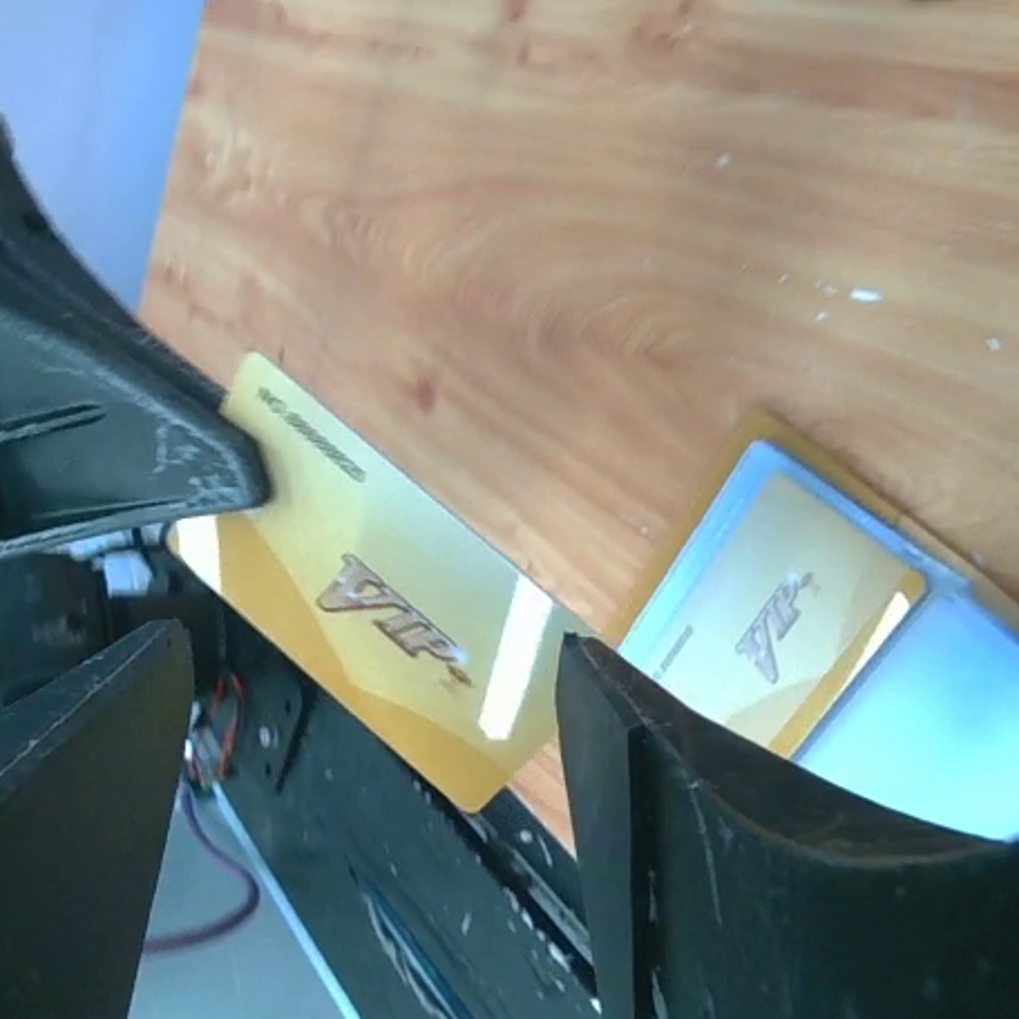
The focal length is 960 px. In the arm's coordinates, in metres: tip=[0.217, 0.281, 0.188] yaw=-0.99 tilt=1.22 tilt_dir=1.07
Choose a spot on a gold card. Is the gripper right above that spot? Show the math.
Gold card: at (356, 570)
Where the gripper would land: (518, 643)
Gap right in the image ≈ -0.024 m
Gap up in the image ≈ 0.013 m
Image right, in the arm's axes = (cos(yaw), sin(yaw)) = (cos(-0.99), sin(-0.99)) = (0.549, -0.836)
Image up, in the arm's axes = (-sin(yaw), cos(yaw)) = (0.836, 0.549)
Move = gap right × image right + gap up × image up = -0.024 × (0.549, -0.836) + 0.013 × (0.836, 0.549) = (-0.002, 0.027) m
Target = tip + move = (0.217, 0.281) + (-0.002, 0.027) = (0.215, 0.308) m
Distance to move = √((-0.002)² + 0.027²) = 0.027 m
Lined up (within 0.02 m)? 0.027 ≥ 0.02, so no
